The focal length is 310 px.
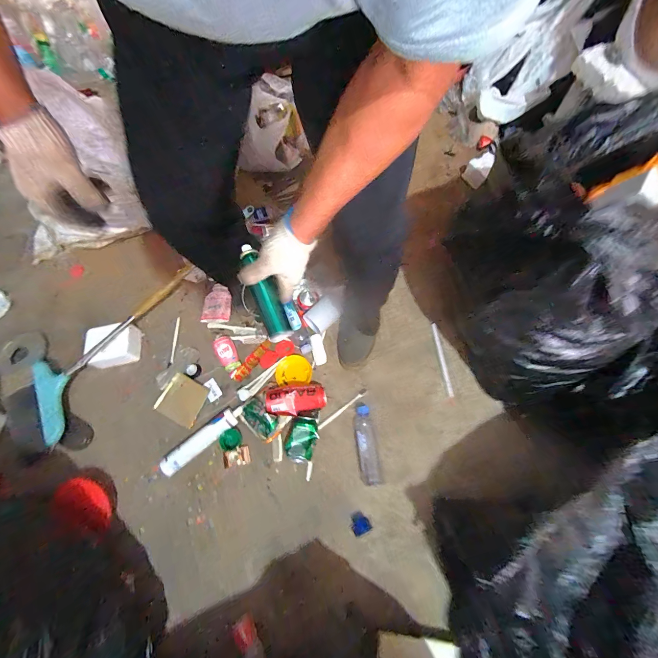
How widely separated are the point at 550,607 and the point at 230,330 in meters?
0.97

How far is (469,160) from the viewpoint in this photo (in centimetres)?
113.4

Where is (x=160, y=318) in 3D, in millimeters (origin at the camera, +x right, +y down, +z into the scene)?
(-580, -38, 1067)

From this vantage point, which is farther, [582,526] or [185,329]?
[185,329]

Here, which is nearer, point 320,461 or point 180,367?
point 320,461

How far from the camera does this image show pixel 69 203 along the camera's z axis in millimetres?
416

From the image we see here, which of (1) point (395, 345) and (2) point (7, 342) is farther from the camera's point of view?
(2) point (7, 342)

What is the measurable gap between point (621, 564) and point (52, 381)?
4.729 feet

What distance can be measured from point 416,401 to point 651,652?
547 millimetres

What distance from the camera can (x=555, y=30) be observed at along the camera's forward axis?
0.95m

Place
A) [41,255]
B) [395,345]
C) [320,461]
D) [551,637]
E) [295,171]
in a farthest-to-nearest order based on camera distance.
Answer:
[41,255] → [295,171] → [395,345] → [320,461] → [551,637]

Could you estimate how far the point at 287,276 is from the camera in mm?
486

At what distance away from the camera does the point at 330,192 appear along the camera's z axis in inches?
15.27

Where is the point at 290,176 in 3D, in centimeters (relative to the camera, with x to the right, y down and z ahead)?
(-13.3, -53.1, 108.2)

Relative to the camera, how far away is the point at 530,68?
1.01 m

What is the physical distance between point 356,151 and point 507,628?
0.83m

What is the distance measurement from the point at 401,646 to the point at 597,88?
1359 mm

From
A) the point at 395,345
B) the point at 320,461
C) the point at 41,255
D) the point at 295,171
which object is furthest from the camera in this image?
the point at 41,255

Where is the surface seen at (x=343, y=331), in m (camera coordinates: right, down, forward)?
(0.042, 0.008, 0.931)

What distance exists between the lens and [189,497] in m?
0.80

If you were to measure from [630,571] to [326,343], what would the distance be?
0.76m

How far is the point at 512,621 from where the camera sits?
562 millimetres

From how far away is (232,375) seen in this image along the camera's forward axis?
94.9 cm
